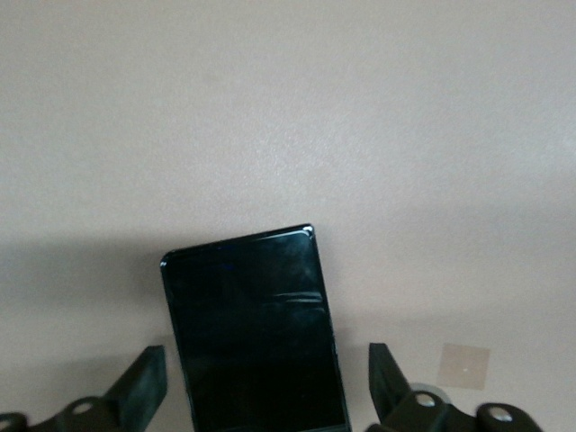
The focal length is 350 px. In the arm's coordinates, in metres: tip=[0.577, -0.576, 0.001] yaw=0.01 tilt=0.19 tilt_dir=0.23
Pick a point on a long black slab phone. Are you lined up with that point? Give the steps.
Long black slab phone: at (256, 333)
Where the gripper would land: (268, 351)
Offset right in the picture ≈ -0.006 m
Offset up in the picture ≈ 0.014 m
Picture right, in the arm's axes = (cos(yaw), sin(yaw)) = (cos(0.01), sin(0.01)) = (1.000, 0.010)
Picture up, in the arm's axes = (-sin(yaw), cos(yaw)) = (-0.010, 1.000)
Move = offset right × picture right + offset up × picture up = -0.006 × (1.000, 0.010) + 0.014 × (-0.010, 1.000) = (-0.006, 0.014) m
New position = tip + move = (0.577, -0.576) + (-0.006, 0.014) = (0.571, -0.562) m
Length of the move = √((-0.006)² + 0.014²) = 0.015 m
Lined up (within 0.02 m)? 0.015 < 0.02, so yes
